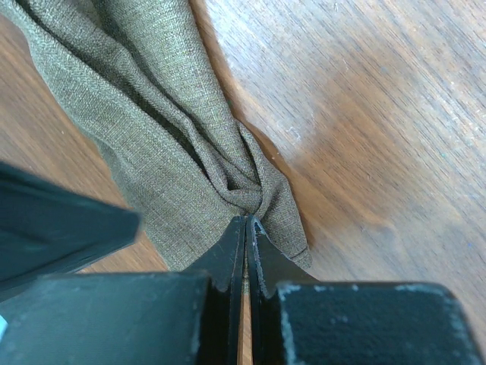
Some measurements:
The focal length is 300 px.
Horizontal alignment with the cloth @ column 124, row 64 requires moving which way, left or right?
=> left
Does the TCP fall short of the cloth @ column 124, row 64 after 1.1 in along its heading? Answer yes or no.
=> yes
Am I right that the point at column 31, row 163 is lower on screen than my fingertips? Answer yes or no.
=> no
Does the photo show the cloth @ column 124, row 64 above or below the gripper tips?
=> above
